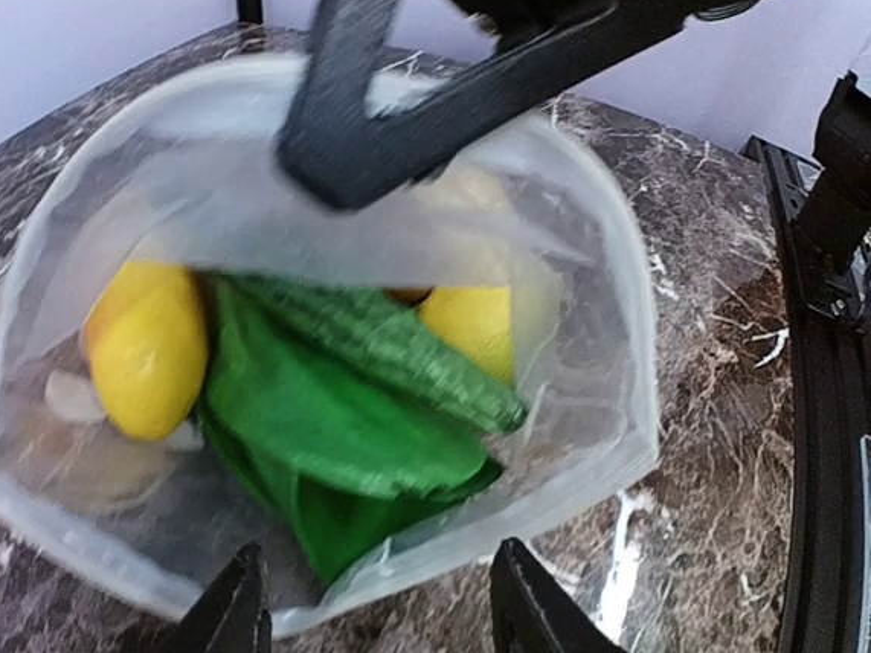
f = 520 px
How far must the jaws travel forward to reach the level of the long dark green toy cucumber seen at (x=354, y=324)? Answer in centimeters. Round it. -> 8
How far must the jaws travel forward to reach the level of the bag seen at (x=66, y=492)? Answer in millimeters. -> 84
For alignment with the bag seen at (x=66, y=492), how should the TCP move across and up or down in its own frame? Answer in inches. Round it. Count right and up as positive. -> [-6, -3]
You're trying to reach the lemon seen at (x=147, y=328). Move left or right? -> left
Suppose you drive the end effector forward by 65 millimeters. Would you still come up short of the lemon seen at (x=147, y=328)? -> yes
